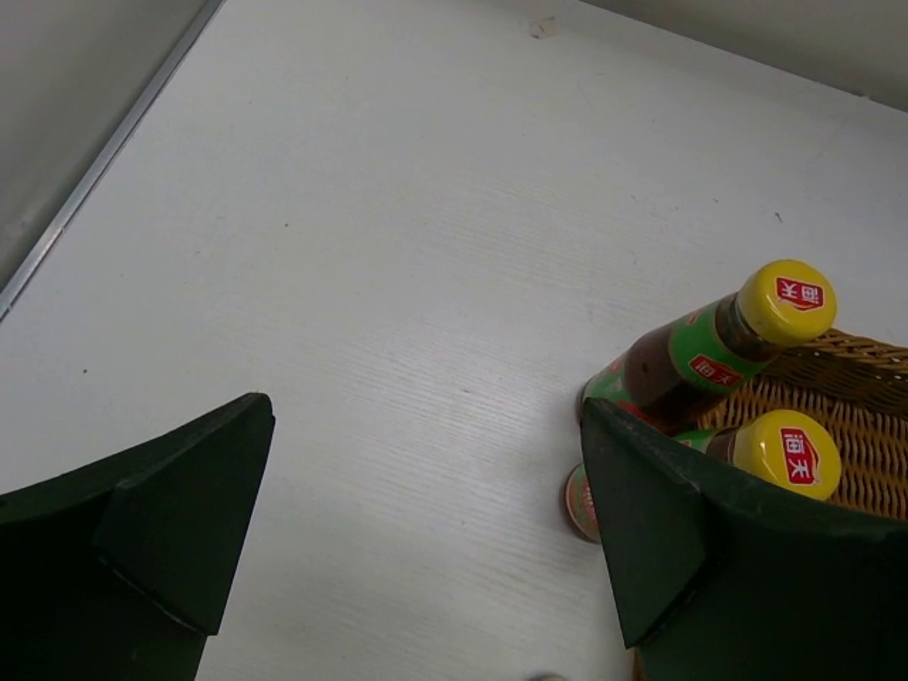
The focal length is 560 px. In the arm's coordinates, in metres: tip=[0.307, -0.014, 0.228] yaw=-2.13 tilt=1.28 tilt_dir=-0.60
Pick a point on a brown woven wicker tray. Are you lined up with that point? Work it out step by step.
Brown woven wicker tray: pixel (843, 379)
Spot straight below the gripper: (386, 503)
Error right in the image ≈ 0.305 m
Error up in the image ≈ 0.084 m
Image right, in the arm's axes = (cos(yaw), sin(yaw)) = (cos(-2.13), sin(-2.13)) = (-0.531, -0.848)
Image up, in the arm's axes = (-sin(yaw), cos(yaw)) = (0.848, -0.531)
Move = error right × image right + error up × image up = 0.305 × (-0.531, -0.848) + 0.084 × (0.848, -0.531) = (-0.091, -0.303) m
Goal = tip + move = (0.307, -0.014) + (-0.091, -0.303) = (0.216, -0.317) m
Distance to move = √((-0.091)² + (-0.303)²) = 0.316 m
Lined up (within 0.02 m)? 0.316 ≥ 0.02, so no
